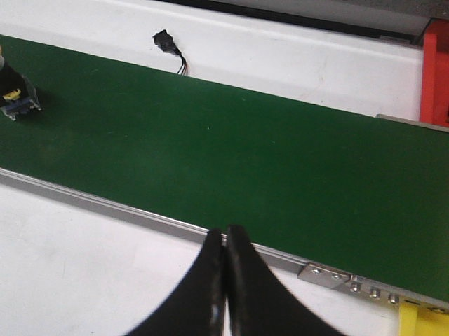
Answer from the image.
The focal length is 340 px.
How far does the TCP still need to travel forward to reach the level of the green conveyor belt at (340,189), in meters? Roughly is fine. around 0.16 meters
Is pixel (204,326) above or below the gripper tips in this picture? below
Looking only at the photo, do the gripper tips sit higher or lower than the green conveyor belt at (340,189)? lower
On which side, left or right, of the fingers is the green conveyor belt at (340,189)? right
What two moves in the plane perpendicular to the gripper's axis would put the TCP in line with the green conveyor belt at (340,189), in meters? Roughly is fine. right by 0.10 meters / down by 0.05 meters
